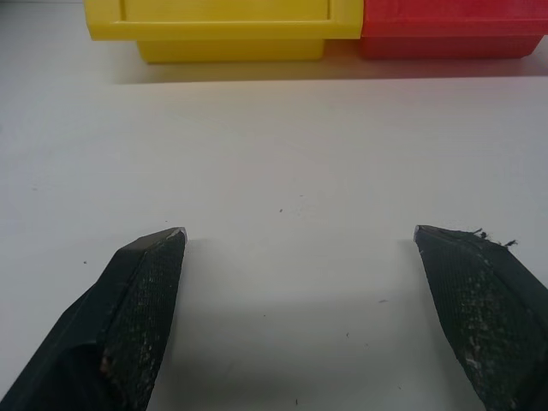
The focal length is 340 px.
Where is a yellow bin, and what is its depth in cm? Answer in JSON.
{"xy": [172, 30], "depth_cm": 14.2}
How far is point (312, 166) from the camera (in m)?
0.131
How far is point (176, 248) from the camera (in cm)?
9.5
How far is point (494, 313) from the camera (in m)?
0.066
